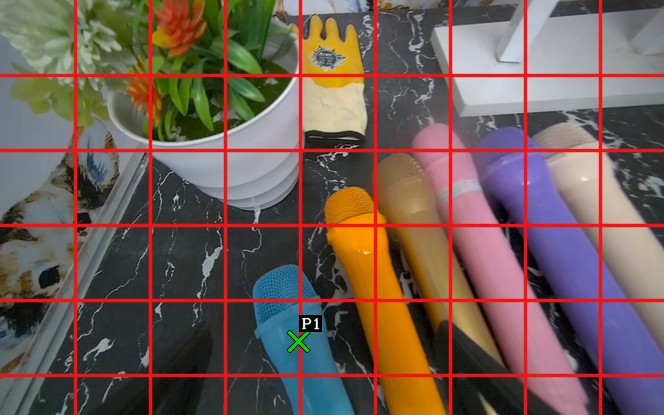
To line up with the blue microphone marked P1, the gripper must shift left.
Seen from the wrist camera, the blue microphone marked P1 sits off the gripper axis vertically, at 5.1 cm down.
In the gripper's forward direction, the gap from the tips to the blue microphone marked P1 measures 3.2 cm.
